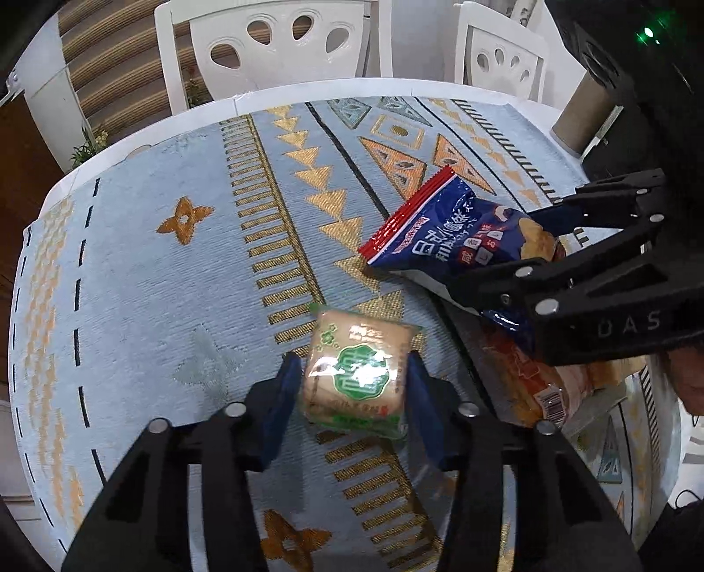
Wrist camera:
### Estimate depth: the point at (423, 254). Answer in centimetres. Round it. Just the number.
13

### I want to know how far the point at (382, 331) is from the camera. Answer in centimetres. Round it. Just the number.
12

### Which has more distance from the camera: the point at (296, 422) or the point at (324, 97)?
point at (324, 97)

